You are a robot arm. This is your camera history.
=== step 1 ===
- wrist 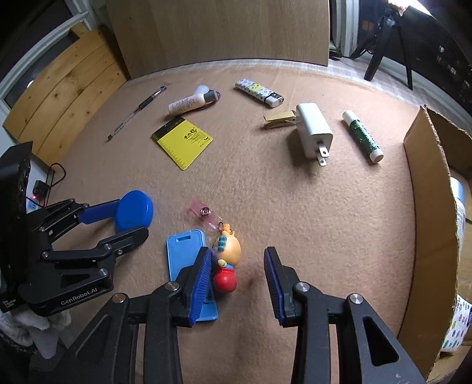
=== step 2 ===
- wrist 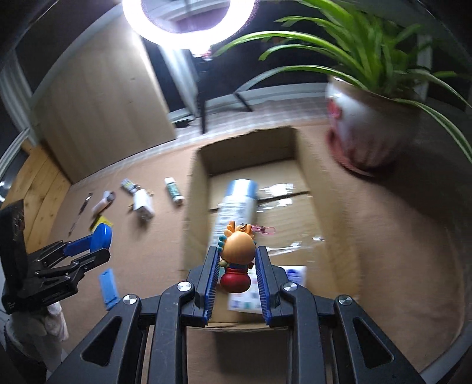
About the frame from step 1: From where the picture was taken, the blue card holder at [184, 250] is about 15.0 centimetres away.
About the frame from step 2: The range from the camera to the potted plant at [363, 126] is 17.7 centimetres.
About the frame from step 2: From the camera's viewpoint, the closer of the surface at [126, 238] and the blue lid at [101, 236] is the blue lid at [101, 236].
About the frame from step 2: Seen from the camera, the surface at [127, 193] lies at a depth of 37.5 centimetres.
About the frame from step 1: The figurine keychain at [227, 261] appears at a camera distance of 12.6 centimetres.
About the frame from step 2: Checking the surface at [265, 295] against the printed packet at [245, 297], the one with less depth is the surface at [265, 295].
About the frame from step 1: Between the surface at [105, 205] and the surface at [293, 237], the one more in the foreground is the surface at [293, 237].
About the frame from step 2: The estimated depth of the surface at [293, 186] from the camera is 26.7 centimetres.
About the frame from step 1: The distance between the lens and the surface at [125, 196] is 17.5 centimetres.
